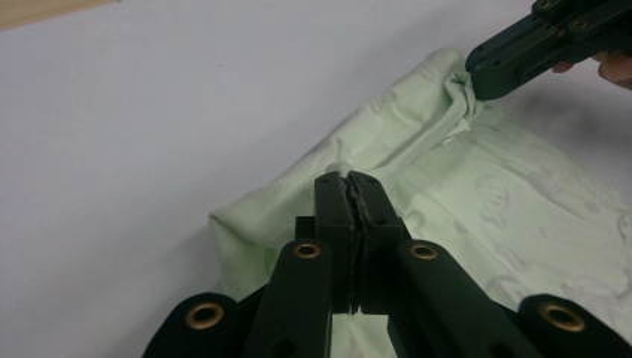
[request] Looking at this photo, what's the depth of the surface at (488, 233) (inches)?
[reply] 6.6
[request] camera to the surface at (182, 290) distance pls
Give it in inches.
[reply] 5.0
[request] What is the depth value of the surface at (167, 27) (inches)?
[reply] 9.0
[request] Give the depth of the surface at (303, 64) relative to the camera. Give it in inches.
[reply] 8.9
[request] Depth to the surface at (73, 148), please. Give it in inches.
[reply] 6.2
